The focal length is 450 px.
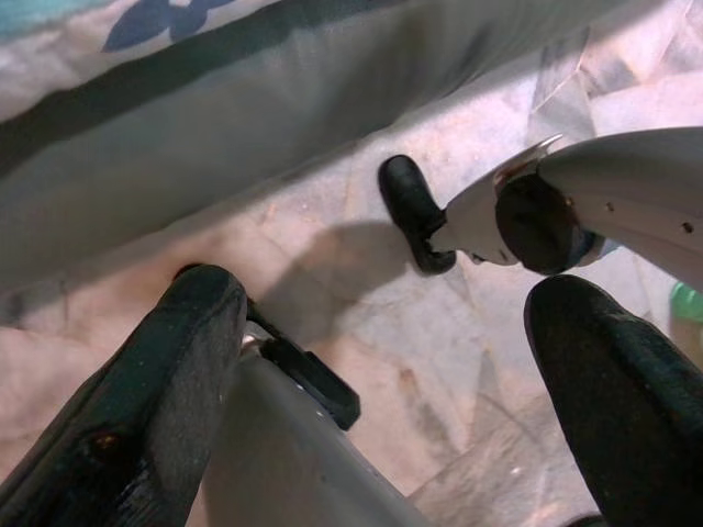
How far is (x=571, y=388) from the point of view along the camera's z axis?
85 mm

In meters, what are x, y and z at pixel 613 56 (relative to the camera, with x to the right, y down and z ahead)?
(0.436, -0.351, 0.761)

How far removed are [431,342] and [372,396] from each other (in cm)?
12.9

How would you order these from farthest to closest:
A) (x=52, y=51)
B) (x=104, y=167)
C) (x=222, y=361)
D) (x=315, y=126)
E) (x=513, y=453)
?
(x=513, y=453) → (x=315, y=126) → (x=104, y=167) → (x=52, y=51) → (x=222, y=361)

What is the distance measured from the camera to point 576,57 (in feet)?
2.413

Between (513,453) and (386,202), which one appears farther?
(513,453)

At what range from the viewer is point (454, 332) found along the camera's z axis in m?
0.734

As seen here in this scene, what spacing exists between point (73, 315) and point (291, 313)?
29.1cm

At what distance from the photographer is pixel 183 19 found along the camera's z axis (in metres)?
0.170

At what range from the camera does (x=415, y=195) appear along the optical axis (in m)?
0.661

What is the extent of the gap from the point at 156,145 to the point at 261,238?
0.429m

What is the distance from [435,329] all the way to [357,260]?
0.175m

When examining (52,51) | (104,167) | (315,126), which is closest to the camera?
(52,51)

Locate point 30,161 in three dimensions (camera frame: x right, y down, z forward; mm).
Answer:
(-138, -43, 188)

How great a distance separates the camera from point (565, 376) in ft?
0.286

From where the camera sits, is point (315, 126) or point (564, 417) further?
point (315, 126)

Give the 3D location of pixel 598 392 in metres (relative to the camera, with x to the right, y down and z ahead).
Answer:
(0.041, 0.022, 0.076)

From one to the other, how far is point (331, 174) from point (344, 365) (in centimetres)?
29.3

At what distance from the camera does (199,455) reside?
0.077 meters

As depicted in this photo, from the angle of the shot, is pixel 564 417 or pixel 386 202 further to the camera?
pixel 386 202

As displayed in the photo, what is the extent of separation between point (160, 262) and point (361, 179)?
1.004ft

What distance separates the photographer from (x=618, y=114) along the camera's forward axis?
779 mm

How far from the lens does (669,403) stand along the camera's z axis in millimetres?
62
